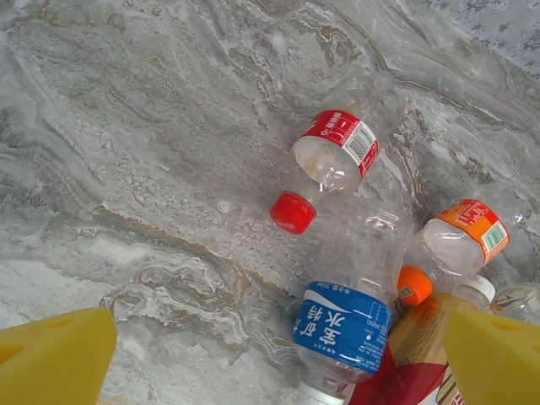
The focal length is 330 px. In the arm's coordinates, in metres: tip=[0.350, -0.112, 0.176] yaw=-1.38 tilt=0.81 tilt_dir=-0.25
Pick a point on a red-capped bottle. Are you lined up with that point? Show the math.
Red-capped bottle: pixel (333, 156)
Spot straight below the gripper: (186, 307)
Gap right in the image ≈ 0.086 m
Gap up in the image ≈ 0.104 m
Image right, in the arm's axes = (cos(yaw), sin(yaw)) = (cos(-1.38), sin(-1.38)) = (0.190, -0.982)
Image up, in the arm's axes = (-sin(yaw), cos(yaw)) = (0.982, 0.190)
Move = gap right · image right + gap up · image up = 0.086 · (0.190, -0.982) + 0.104 · (0.982, 0.190) = (0.118, -0.065) m
Goal = tip + move = (0.350, -0.112) + (0.118, -0.065) = (0.468, -0.177) m
Length of the move = √(0.118² + (-0.065)²) = 0.135 m
Lined up (within 0.02 m)? 0.135 ≥ 0.02, so no
